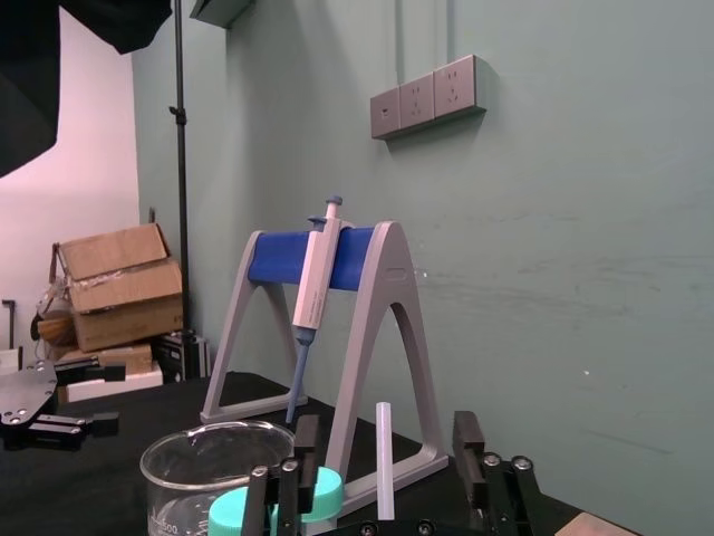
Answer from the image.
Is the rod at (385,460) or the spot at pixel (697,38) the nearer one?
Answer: the rod at (385,460)
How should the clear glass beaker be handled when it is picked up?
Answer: Grip it gently and keep it steady, since glass can crack or break.
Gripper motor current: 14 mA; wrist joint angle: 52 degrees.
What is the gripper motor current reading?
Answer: The gripper motor current is 14 mA.
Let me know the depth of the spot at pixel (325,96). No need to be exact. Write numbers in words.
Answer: one hundred ten centimetres
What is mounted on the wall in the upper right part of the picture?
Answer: It is a strip of electrical sockets.
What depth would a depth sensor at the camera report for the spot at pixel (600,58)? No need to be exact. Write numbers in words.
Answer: sixty-one centimetres
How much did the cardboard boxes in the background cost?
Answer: Can't tell from the photo.
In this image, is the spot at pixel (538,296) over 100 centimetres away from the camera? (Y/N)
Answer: N
